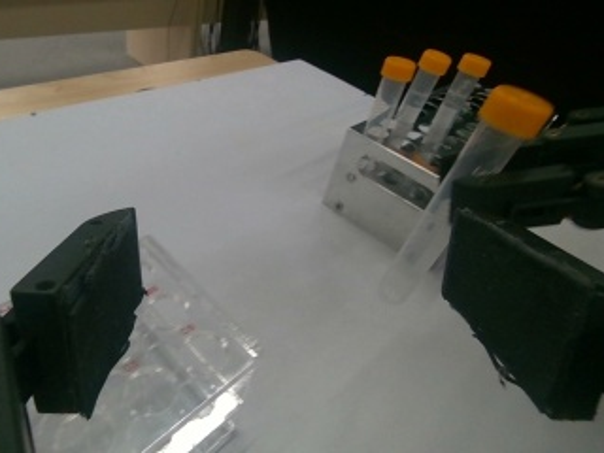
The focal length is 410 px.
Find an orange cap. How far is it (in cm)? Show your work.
Position in the image: (516, 110)
Endpoints: (487, 98), (543, 125)
Span in the image = √((543 - 487)² + (125 - 98)²) = 62 px
True span ≈ 2.1 cm
Depth = focal length · true span / span in the image = 410 · 2.1 / 62 = 13.9 cm
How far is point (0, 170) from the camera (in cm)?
32.0
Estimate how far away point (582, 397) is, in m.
0.068
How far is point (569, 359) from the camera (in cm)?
6.6
